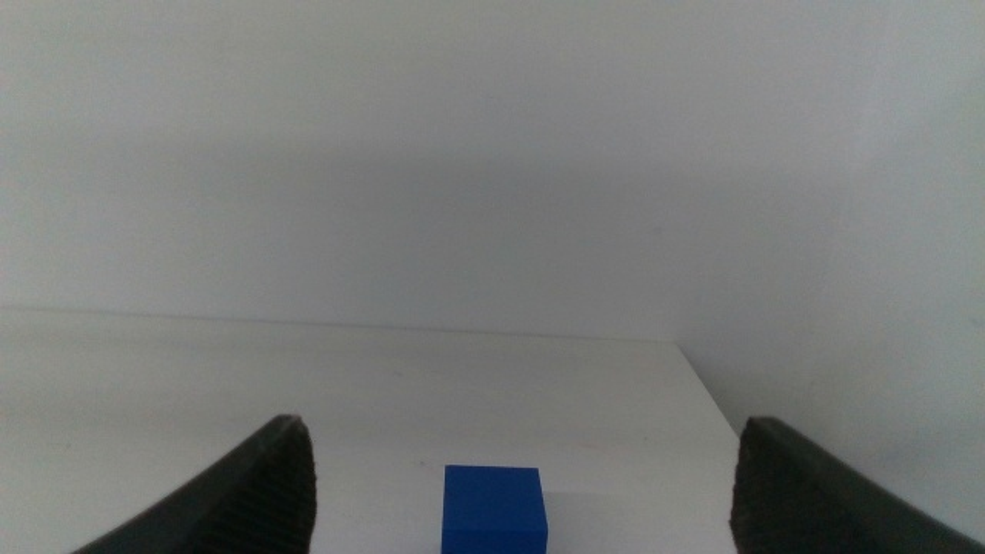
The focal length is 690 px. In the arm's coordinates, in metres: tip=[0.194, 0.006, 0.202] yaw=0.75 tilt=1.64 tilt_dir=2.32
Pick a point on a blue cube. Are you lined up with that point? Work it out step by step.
Blue cube: pixel (494, 523)
Going straight down, the gripper lands: below the image
Offset right in the image ~ 0.006 m
Offset up in the image ~ 0.177 m
Image right, in the arm's axes = (cos(yaw), sin(yaw)) = (cos(0.75), sin(0.75)) = (0.732, 0.682)
Image up, in the arm's axes = (-sin(yaw), cos(yaw)) = (-0.682, 0.732)
Move = offset right * image right + offset up * image up = 0.006 * (0.732, 0.682) + 0.177 * (-0.682, 0.732) = (-0.116, 0.134) m
Goal = tip + move = (0.194, 0.006) + (-0.116, 0.134) = (0.078, 0.140) m
Length of the move = sqrt((-0.116)**2 + 0.134**2) = 0.177 m
Lined up (within 0.02 m)? 0.177 >= 0.02, so no
